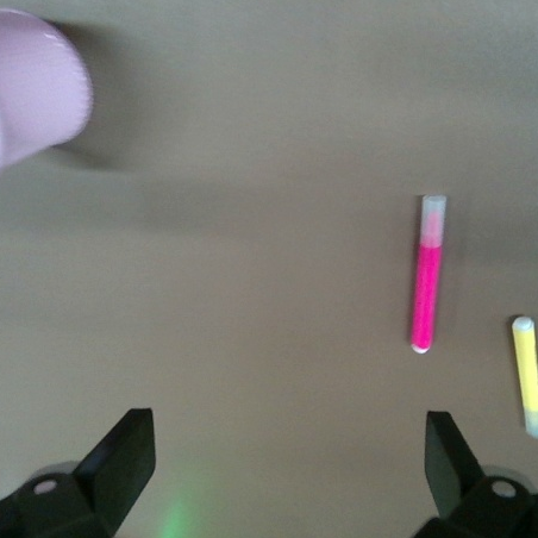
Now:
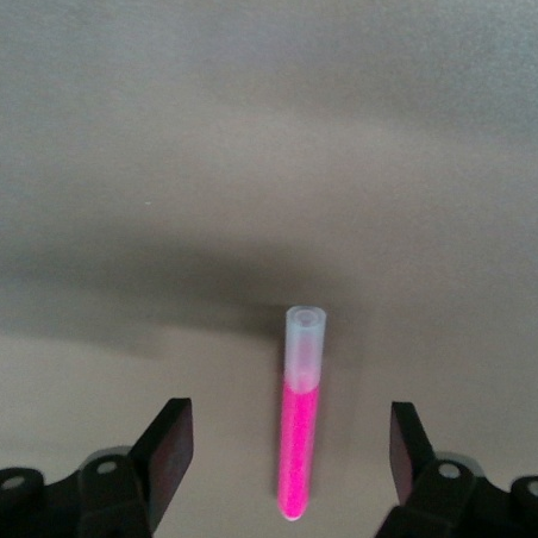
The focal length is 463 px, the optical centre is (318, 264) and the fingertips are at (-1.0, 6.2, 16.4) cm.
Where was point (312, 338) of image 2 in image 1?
[438, 210]
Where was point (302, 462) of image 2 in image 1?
[430, 300]
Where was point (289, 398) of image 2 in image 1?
[423, 253]
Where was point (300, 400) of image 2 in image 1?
[430, 253]
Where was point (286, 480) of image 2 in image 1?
[418, 316]
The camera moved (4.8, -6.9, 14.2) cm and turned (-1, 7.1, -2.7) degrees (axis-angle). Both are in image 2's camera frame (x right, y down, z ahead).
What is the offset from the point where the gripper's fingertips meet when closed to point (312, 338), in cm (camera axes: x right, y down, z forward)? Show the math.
In image 1: (438, 210)
Lens distortion: small
Corrected for the turn = (438, 210) rotated by (1, -7.1, 2.7) degrees = (381, 207)
Shift in y = 207 - 338 = -131 px
Pixels from centre = 207 - 264 = -57 px
Depth = (focal length * move down - pixels from centre * move ahead) / shift = (463 * (-6.9) - (-57) * 14.2) / (-131) = (-3194.7 - (-809.4)) / (-131) = -2385.3 / (-131) = 18.2 cm
Right of the camera = (x - centre x) * depth / focal length = (312 - 318) * 18.2 / 463 = -0.2 cm
Down from the camera = (y - centre y) * depth / focal length = (338 - 264) * 18.2 / 463 = 2.9 cm
From the fingertips = (right, down, depth) - fingertips = (-0.2, 2.9, 18.2) - (-1.0, 6.2, 16.4) = (0.8, -3.3, 1.8) cm
Between the fingers? no
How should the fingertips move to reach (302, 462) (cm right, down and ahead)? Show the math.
In image 1: (430, 300)
Lens distortion: small
Corrected for the turn = (430, 300) rotated by (1, -7.1, 2.7) degrees = (369, 295)
Shift in y = 295 - 462 = -167 px
Pixels from centre = 295 - 264 = 31 px
Depth = (focal length * move down - pixels from centre * move ahead) / shift = (463 * (-6.9) - 31 * 14.2) / (-167) = (-3194.7 - 440.2) / (-167) = -3634.9 / (-167) = 21.8 cm
Right of the camera = (x - centre x) * depth / focal length = (302 - 318) * 21.8 / 463 = -0.8 cm
Down from the camera = (y - centre y) * depth / focal length = (462 - 264) * 21.8 / 463 = 9.3 cm
From the fingertips = (right, down, depth) - fingertips = (-0.8, 9.3, 21.8) - (-1.0, 6.2, 16.4) = (0.2, 3.1, 5.4) cm
Between the fingers? no
